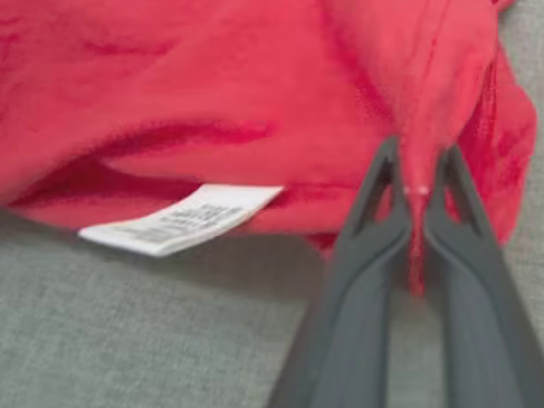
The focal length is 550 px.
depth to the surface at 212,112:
0.159 m
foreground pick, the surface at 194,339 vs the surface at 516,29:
the surface at 194,339
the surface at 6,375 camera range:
0.173 m
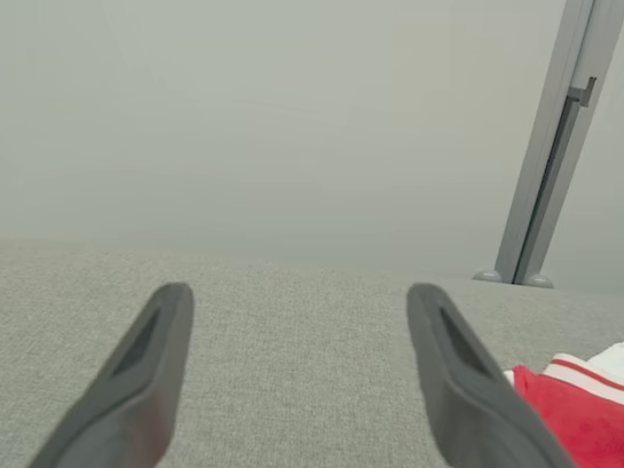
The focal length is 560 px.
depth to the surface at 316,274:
0.441 m
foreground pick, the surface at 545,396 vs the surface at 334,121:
the surface at 545,396
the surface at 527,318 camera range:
0.395 m
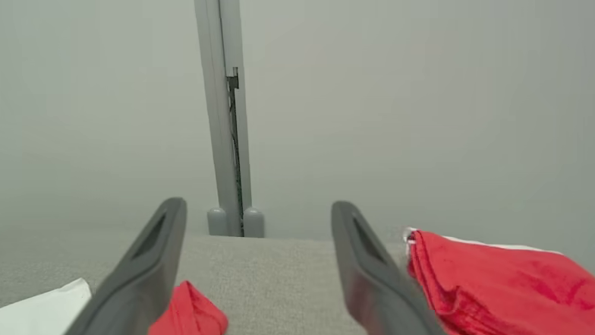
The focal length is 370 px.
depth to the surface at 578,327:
0.241 m
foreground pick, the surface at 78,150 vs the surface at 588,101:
the surface at 588,101
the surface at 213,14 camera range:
0.555 m
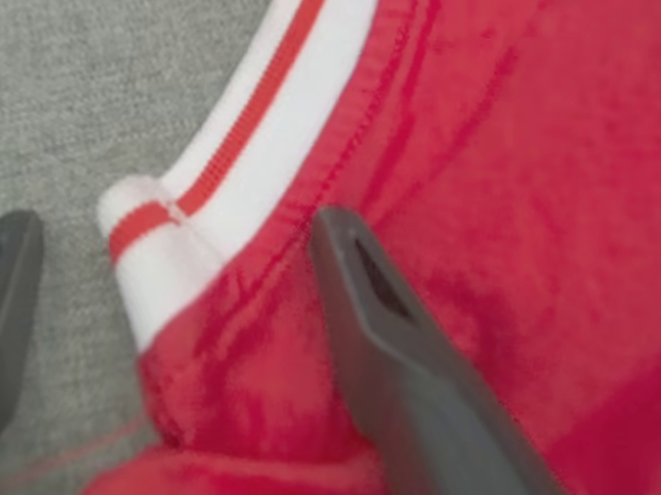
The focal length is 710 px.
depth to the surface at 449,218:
0.104 m
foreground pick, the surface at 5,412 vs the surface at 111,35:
the surface at 5,412
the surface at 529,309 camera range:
0.098 m
